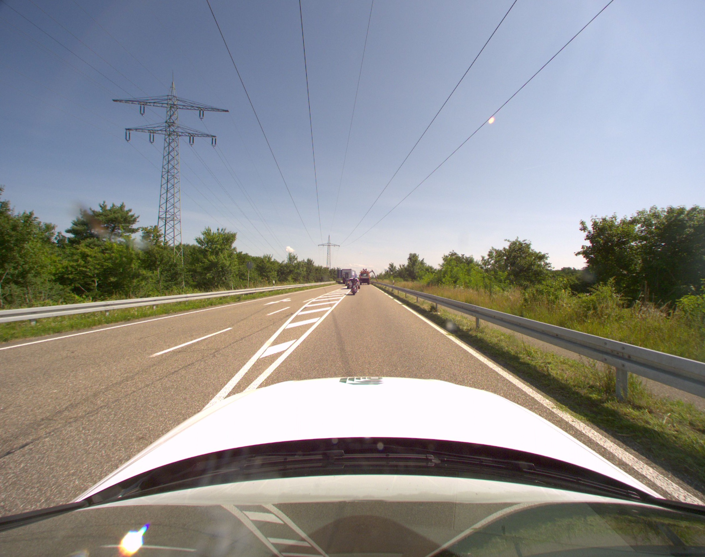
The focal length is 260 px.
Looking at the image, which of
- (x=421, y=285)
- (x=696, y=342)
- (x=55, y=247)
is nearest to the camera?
(x=696, y=342)

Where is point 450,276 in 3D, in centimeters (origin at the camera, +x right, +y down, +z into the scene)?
(961, -7, 2740)

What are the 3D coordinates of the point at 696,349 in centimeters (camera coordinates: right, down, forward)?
(625, 131, 486)

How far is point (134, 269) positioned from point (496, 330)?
24485 millimetres

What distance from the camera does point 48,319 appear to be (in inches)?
310

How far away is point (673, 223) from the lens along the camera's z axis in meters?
12.5

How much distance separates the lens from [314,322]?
29.7 feet

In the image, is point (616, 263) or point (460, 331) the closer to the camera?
point (460, 331)

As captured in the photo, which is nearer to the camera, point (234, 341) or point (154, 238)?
point (234, 341)

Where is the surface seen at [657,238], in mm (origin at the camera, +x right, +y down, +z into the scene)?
(14804, -1848, 13024)

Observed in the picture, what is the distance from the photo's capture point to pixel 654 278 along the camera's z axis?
1330cm

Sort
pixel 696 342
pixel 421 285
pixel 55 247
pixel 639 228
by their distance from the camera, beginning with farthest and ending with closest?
pixel 421 285 > pixel 55 247 > pixel 639 228 > pixel 696 342

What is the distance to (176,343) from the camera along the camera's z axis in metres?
6.26

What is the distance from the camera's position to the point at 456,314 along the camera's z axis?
10737 millimetres

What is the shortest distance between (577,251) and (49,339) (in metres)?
26.9

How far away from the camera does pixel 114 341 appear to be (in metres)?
6.62

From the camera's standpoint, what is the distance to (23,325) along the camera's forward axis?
7150mm

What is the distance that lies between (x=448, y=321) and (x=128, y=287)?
22312 millimetres

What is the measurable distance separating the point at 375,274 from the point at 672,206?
55.4m

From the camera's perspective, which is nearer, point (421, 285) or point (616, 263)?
point (616, 263)

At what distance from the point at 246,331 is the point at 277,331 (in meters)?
1.00

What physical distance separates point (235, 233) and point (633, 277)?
2848 centimetres

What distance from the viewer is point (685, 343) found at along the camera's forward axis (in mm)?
5039
